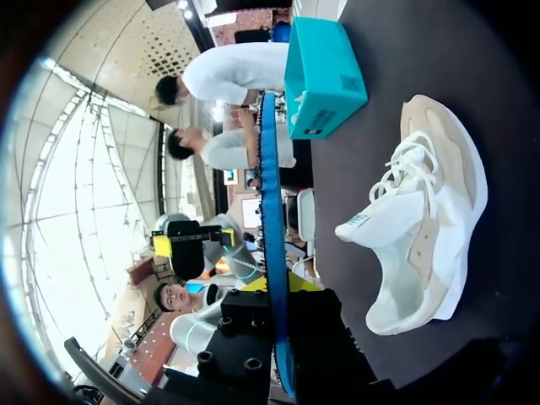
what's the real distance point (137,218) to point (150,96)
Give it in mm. 4252mm
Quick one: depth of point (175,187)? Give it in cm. 598.9cm
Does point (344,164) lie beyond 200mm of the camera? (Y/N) Y
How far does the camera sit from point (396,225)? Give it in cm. 11.1cm
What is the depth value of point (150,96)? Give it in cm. 399.9cm
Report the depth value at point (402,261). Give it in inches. 6.7in
